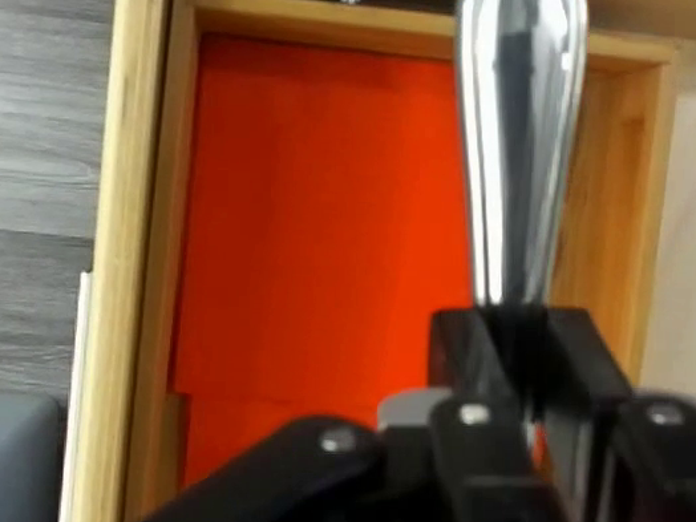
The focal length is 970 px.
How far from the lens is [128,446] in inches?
11.31

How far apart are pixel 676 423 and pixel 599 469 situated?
0.02 meters

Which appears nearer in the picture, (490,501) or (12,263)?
(490,501)

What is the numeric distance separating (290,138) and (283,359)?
7.7 cm

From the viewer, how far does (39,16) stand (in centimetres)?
101.7

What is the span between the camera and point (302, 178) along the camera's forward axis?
335 millimetres

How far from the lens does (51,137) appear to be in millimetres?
1030

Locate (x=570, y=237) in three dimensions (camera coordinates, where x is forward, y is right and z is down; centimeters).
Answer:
(35.3, 8.0, -0.9)

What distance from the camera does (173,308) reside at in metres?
0.33

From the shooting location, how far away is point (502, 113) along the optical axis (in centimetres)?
16.0

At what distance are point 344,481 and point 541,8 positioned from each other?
0.09 metres

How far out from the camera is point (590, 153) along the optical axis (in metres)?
0.35

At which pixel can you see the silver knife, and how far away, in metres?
[521,116], 0.160 metres

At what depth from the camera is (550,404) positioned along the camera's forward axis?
16.3cm

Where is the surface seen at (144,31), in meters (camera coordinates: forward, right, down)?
(0.265, -0.055, -0.062)

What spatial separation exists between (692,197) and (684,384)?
71mm

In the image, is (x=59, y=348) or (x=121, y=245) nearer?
(x=121, y=245)

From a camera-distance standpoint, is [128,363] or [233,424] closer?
[128,363]
